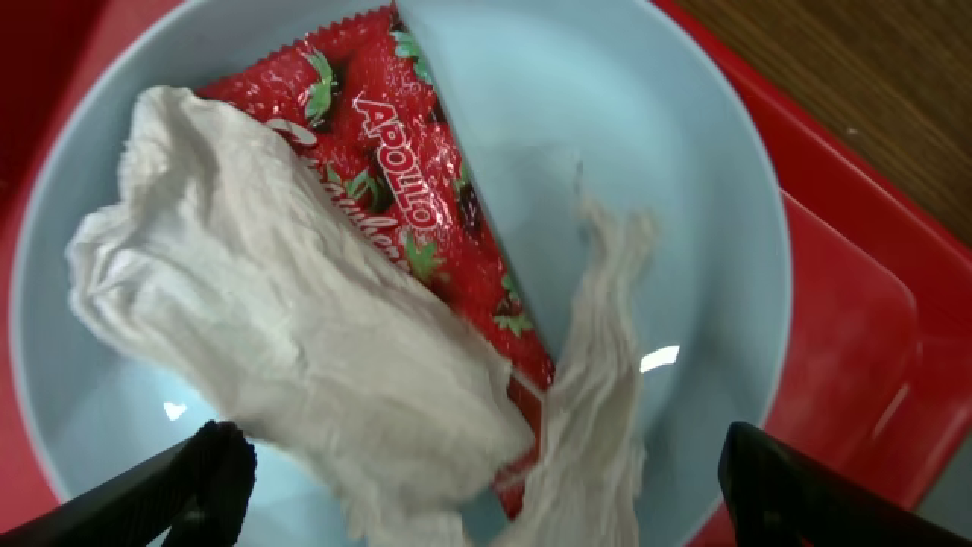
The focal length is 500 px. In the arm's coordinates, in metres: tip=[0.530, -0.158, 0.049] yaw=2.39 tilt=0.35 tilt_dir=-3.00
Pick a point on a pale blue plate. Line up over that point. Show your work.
Pale blue plate: at (667, 167)
Going straight down, the gripper lands at: (458, 393)
Error right in the image ≈ 0.057 m
Error up in the image ≈ 0.056 m
Image right, in the arm's axes = (cos(yaw), sin(yaw)) = (cos(2.39), sin(2.39)) = (-0.731, 0.683)
Image up, in the arm's axes = (-sin(yaw), cos(yaw)) = (-0.683, -0.731)
Move = error right · image right + error up · image up = 0.057 · (-0.731, 0.683) + 0.056 · (-0.683, -0.731) = (-0.080, -0.002) m
Goal = tip + move = (0.530, -0.158) + (-0.080, -0.002) = (0.450, -0.160) m
Distance to move = √((-0.080)² + (-0.002)²) = 0.080 m
Lined up already (within 0.02 m)? 0.080 ≥ 0.02, so no
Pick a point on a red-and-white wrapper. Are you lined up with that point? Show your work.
Red-and-white wrapper: at (410, 181)
Going straight down, the gripper lands at: (458, 393)
Error right in the image ≈ -0.010 m
Error up in the image ≈ 0.051 m
Image right, in the arm's axes = (cos(yaw), sin(yaw)) = (cos(2.39), sin(2.39)) = (-0.731, 0.683)
Image up, in the arm's axes = (-sin(yaw), cos(yaw)) = (-0.683, -0.731)
Move = error right · image right + error up · image up = -0.010 · (-0.731, 0.683) + 0.051 · (-0.683, -0.731) = (-0.028, -0.044) m
Goal = tip + move = (0.530, -0.158) + (-0.028, -0.044) = (0.502, -0.202) m
Distance to move = √((-0.028)² + (-0.044)²) = 0.052 m
Lined up (within 0.02 m)? 0.052 ≥ 0.02, so no
